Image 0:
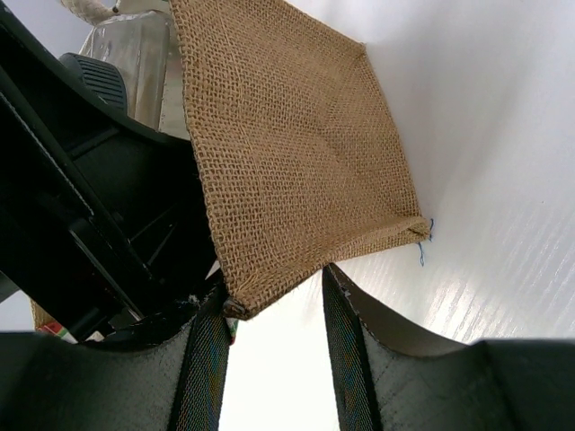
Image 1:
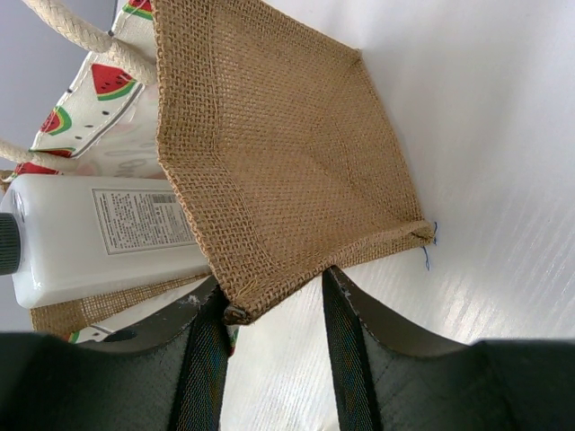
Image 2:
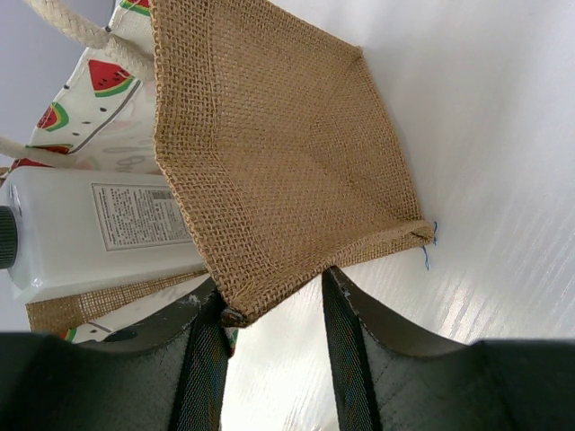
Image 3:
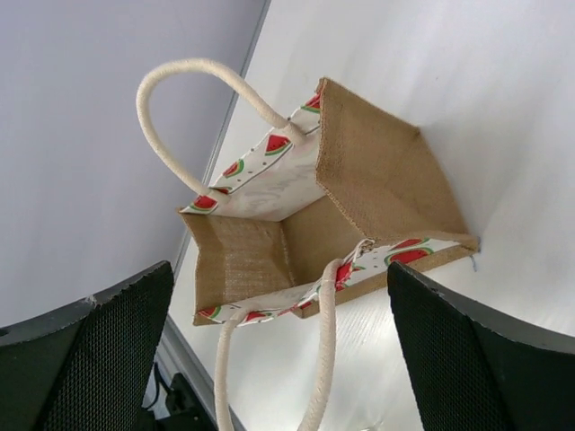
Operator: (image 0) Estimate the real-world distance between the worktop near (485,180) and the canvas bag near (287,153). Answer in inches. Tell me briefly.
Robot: Best guess: 4.8 in.
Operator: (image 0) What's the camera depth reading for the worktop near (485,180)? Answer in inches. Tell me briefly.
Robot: 7.8 in, roughly.
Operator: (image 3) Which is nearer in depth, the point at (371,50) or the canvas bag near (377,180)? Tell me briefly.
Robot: Closer: the canvas bag near (377,180)
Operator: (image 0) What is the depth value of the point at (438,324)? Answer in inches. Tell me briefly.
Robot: Estimated at 8.5 in.
